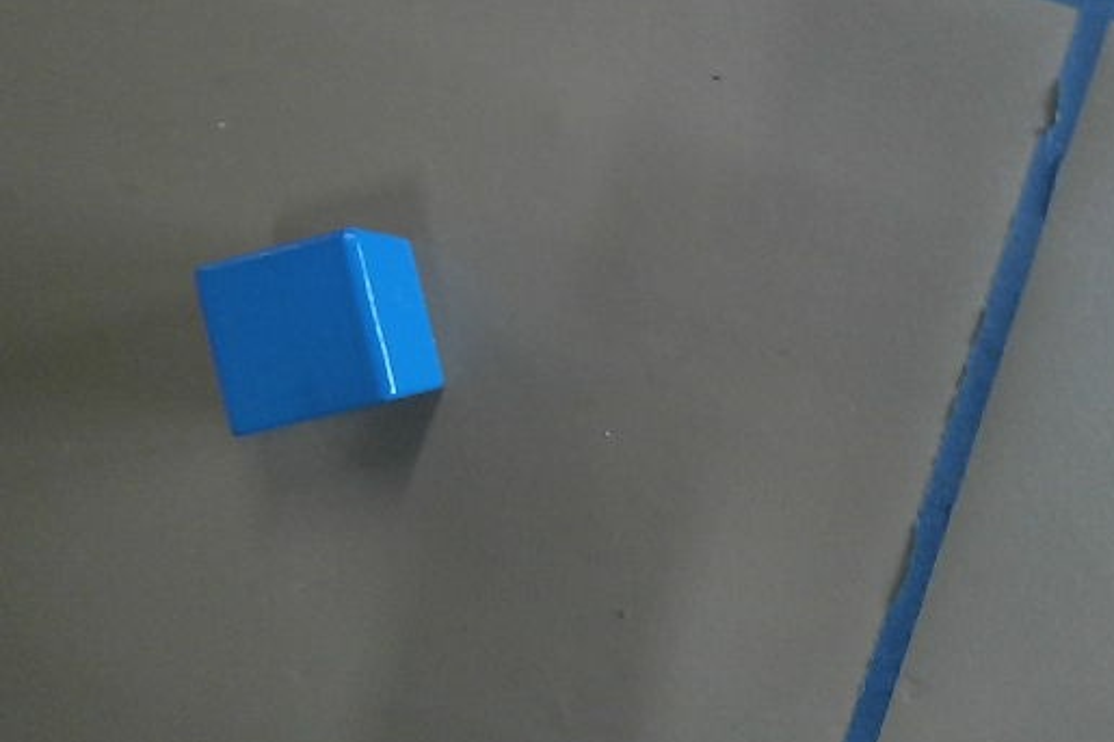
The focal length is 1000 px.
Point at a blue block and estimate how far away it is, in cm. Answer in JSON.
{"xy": [316, 332], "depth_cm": 28.2}
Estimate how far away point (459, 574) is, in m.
0.33
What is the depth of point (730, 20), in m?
0.33
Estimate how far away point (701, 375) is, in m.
0.33
